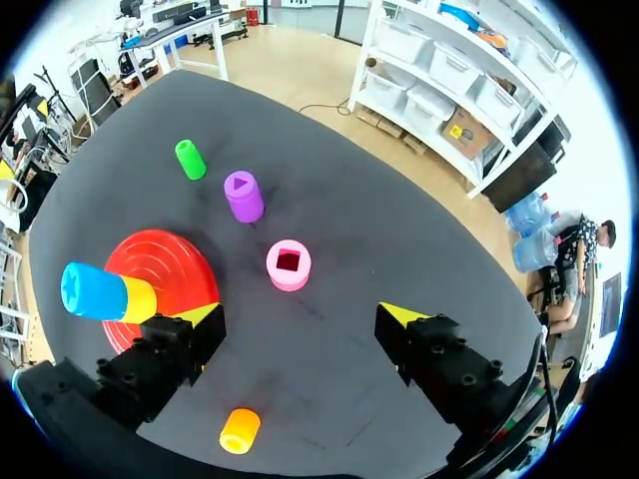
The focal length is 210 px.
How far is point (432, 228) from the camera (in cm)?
23.9
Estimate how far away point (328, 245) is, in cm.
22.4
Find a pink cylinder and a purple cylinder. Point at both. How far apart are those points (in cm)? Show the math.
Pink cylinder: at (288, 264), depth ~ 16.9 cm
Purple cylinder: at (245, 195), depth ~ 18.5 cm
Gap across the image ~ 7.3 cm
Depth gap = 18.5 - 16.9 = 1.6 cm
Straight-line distance = sqrt(gap across the image**2 + depth gap**2) = sqrt(7.3**2 + 1.6**2) = 7.5 cm
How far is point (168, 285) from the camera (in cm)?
17.5
